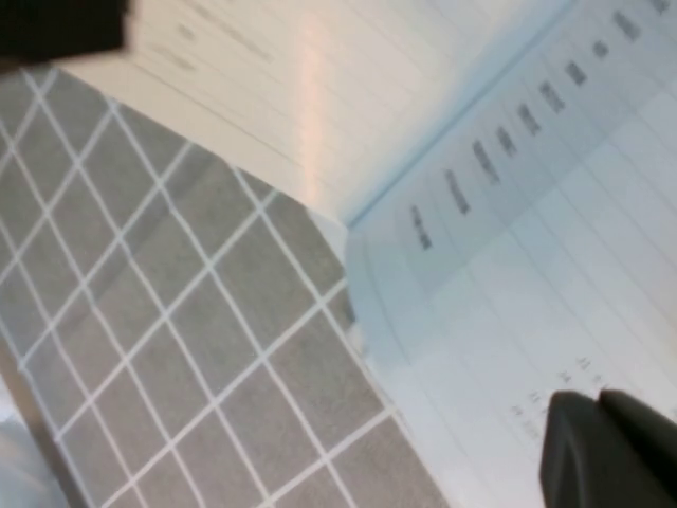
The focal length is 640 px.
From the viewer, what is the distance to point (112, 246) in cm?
32.7

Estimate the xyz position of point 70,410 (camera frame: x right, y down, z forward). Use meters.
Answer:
(-0.149, 0.080, 0.364)

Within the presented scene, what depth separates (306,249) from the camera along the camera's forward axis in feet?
0.842

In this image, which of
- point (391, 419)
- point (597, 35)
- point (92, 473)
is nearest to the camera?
point (597, 35)

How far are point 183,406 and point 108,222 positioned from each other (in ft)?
0.330

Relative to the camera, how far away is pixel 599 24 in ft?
0.572

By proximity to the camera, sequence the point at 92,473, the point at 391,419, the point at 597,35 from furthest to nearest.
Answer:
the point at 92,473
the point at 391,419
the point at 597,35

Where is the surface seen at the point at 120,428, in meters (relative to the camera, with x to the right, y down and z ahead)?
(-0.113, 0.084, 0.338)

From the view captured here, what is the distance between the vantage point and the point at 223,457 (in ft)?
0.968

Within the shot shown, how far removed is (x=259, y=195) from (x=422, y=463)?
0.407 ft

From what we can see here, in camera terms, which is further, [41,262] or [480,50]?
[41,262]

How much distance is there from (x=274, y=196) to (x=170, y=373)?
0.108 metres

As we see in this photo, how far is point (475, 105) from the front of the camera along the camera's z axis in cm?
20.2

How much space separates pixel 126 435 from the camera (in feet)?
1.102

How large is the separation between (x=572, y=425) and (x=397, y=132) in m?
0.134

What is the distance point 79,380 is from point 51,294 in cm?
5.1

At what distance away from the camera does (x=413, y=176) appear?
0.704ft

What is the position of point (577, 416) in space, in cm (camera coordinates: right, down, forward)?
(3.9, 2.4, 10.4)

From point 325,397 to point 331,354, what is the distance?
1.8 centimetres

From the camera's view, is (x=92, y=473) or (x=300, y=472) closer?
(x=300, y=472)

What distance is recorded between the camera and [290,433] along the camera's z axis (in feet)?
0.887

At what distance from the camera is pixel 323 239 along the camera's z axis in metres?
0.252
